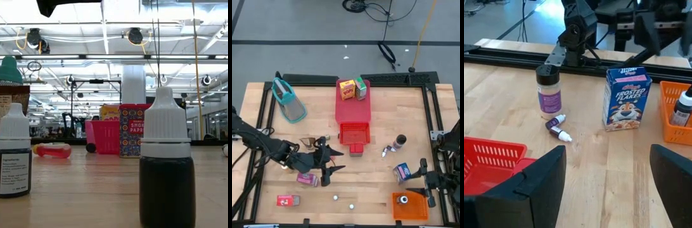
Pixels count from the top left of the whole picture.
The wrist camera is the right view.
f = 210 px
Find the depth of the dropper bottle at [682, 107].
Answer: 36.5 centimeters.
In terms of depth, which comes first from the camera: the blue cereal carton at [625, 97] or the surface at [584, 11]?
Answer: The blue cereal carton at [625, 97].
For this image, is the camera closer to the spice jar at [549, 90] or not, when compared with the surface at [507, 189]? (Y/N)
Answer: N.
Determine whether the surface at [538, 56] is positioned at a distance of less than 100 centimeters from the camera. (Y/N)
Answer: Y.
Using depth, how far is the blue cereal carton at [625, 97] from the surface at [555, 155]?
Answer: 30.0 centimeters.
